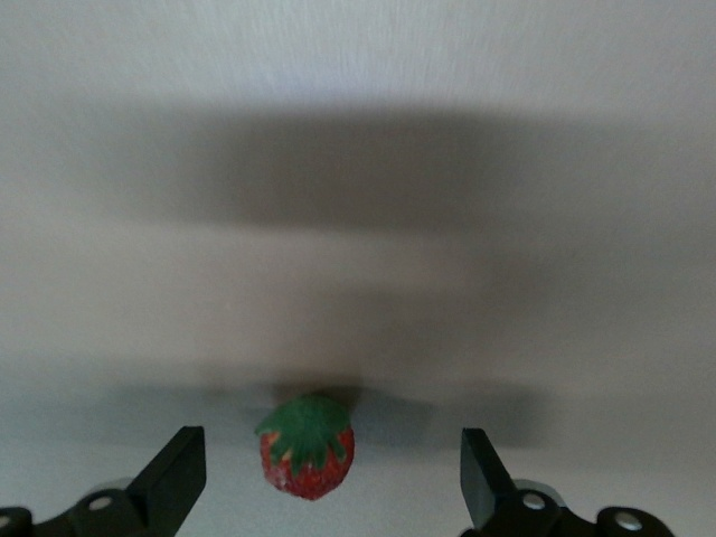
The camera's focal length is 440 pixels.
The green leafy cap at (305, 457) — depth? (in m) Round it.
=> Approximately 0.14 meters
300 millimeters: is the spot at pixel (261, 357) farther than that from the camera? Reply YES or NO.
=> NO
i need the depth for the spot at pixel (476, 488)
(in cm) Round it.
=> Approximately 13 centimeters
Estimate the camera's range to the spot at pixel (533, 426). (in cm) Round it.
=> Approximately 16 centimeters
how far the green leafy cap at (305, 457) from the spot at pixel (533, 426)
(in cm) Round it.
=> Approximately 8 centimeters
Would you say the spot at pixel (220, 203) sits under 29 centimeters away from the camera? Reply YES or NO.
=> YES
